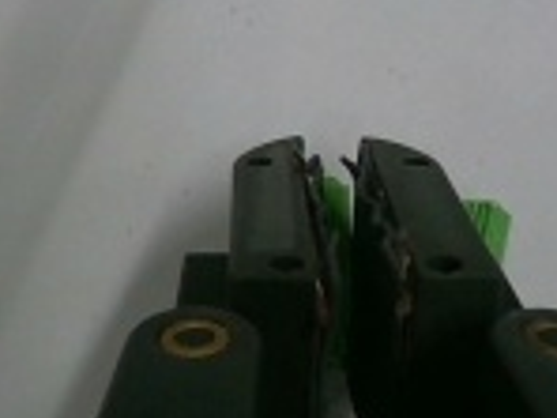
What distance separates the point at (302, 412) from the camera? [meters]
0.078 meters or so.
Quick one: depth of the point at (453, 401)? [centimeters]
Depth: 7.8 centimeters.
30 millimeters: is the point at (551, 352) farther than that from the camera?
Yes
